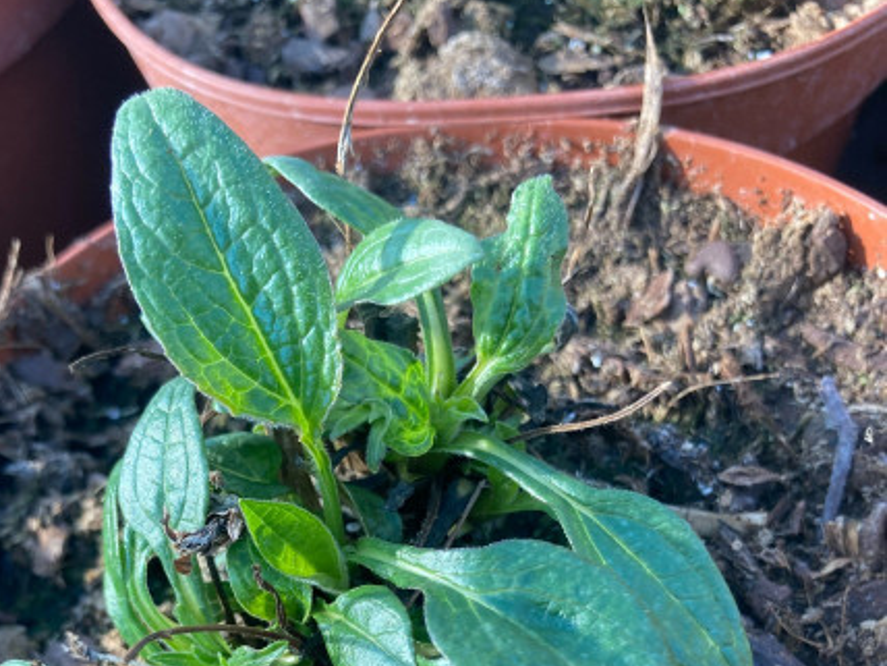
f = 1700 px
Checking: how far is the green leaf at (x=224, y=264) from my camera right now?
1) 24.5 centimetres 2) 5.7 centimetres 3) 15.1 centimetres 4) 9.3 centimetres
1)
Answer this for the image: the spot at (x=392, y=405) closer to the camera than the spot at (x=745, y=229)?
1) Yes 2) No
1)
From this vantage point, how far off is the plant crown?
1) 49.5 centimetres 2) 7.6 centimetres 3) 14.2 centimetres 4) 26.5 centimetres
4)
